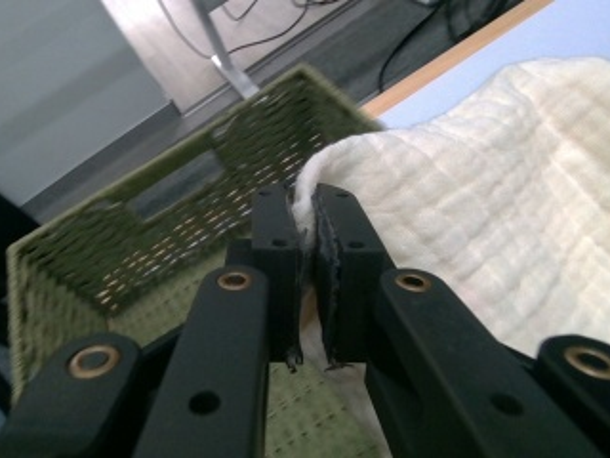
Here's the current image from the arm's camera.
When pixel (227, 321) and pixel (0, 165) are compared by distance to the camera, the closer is pixel (227, 321).
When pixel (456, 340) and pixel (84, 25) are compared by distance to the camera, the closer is pixel (456, 340).
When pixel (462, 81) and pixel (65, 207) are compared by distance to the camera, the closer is pixel (462, 81).
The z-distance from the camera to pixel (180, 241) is 36.6 cm.
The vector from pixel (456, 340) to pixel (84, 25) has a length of 158.0 cm.
